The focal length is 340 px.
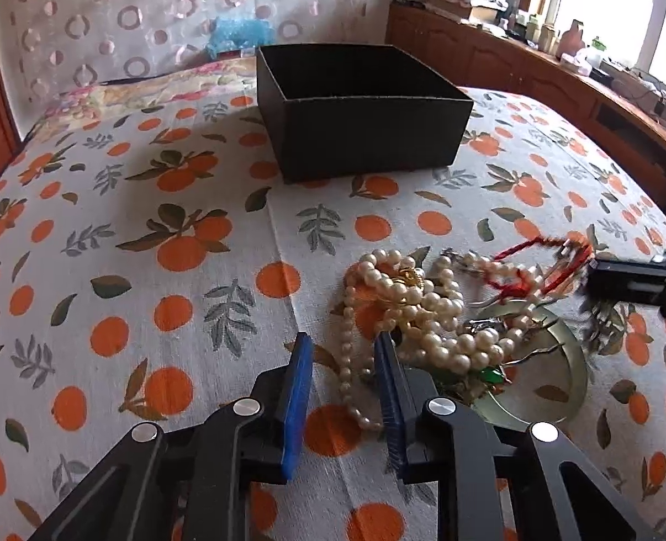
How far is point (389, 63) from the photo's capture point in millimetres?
267

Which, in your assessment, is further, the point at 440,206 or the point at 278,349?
the point at 440,206

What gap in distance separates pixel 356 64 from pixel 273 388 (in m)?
0.283

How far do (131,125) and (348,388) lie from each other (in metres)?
0.287

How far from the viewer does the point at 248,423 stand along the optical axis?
75 mm

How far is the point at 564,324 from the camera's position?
15.5 cm

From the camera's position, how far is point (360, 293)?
0.158 m

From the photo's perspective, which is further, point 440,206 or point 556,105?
point 556,105

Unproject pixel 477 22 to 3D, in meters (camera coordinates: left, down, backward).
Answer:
(-0.745, -1.282, -1.298)

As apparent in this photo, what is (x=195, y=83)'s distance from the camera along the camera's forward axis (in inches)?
40.24

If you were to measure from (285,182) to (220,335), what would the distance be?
4.28 inches

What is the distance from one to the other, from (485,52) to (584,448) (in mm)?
1731

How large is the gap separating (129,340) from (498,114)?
15.80 inches

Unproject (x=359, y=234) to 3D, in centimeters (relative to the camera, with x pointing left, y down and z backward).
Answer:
(-1.5, -1.9, -18.4)

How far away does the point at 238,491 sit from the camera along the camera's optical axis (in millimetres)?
56

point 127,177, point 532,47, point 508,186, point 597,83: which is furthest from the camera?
point 532,47

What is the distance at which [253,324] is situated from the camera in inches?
5.71

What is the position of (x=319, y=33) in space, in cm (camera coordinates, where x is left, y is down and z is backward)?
(9.6, -145.8, -172.8)

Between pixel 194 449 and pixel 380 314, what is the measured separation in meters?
0.102

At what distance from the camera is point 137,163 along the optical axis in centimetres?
21.3

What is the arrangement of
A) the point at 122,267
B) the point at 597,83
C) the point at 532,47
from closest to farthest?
the point at 122,267
the point at 597,83
the point at 532,47

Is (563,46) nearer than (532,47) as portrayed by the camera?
Yes

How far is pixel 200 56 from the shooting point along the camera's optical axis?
5.228 ft
